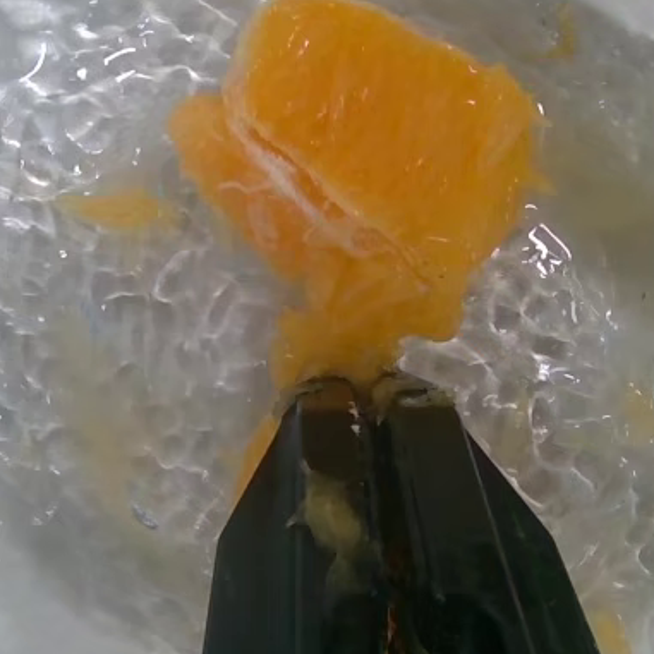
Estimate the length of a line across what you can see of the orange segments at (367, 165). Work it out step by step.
Real size ≈ 4.3 cm
Edges: (234, 225), (528, 94)
Size in pixels = √((528 − 234)² + (225 − 94)²) = 322 px
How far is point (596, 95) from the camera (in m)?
0.092
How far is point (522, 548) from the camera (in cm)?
6.6
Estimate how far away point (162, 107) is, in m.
0.103
